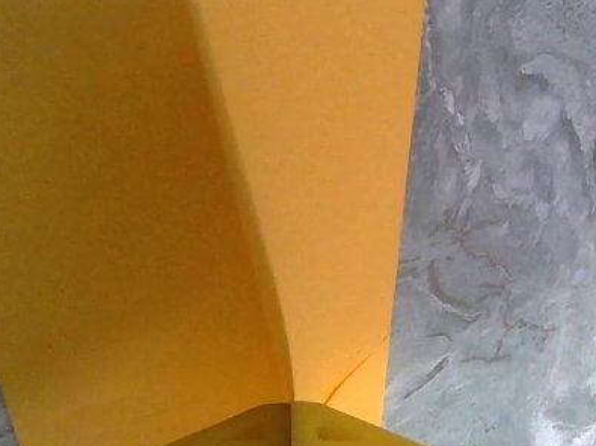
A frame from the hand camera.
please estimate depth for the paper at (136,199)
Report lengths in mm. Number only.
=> 94
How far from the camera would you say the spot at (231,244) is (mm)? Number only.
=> 112
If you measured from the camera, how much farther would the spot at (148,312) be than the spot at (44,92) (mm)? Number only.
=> 26
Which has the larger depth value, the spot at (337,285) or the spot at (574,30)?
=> spot at (574,30)
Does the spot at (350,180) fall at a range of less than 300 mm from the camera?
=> Yes
